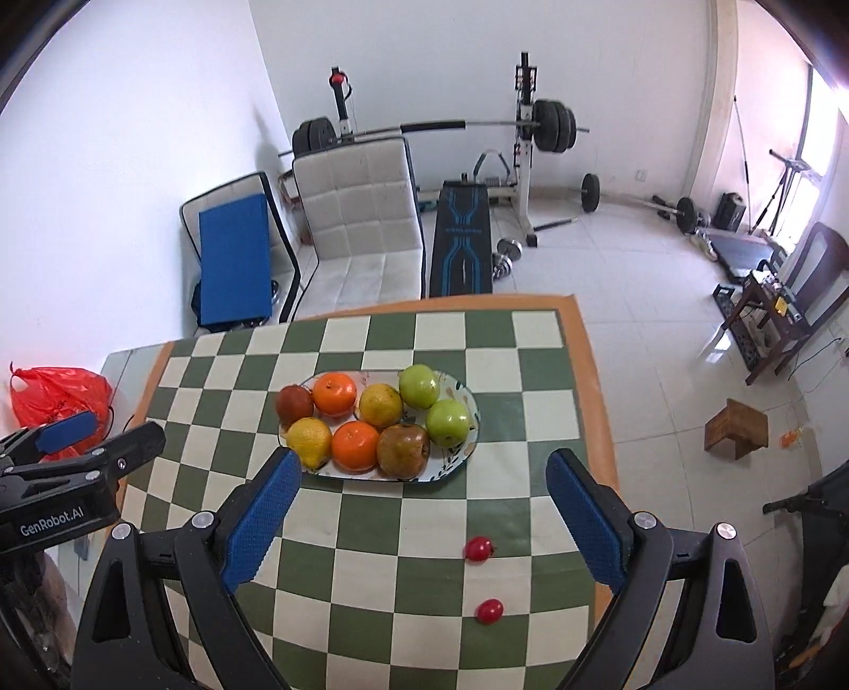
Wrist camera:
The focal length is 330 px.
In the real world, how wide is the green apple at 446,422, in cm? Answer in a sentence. To grasp the green apple at 446,422, the gripper must open about 5.0 centimeters.
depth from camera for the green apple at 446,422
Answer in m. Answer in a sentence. The green apple at 446,422 appears at a camera distance of 0.369 meters.
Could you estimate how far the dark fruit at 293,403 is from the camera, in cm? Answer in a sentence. The dark fruit at 293,403 appears at a camera distance of 39.9 centimeters.
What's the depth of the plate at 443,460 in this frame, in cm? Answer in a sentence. Measured from the camera, the plate at 443,460 is 38.9 centimeters away.
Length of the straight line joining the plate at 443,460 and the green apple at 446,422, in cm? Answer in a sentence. In the real scene, the plate at 443,460 and the green apple at 446,422 are separated by 5.6 centimeters, point to point.
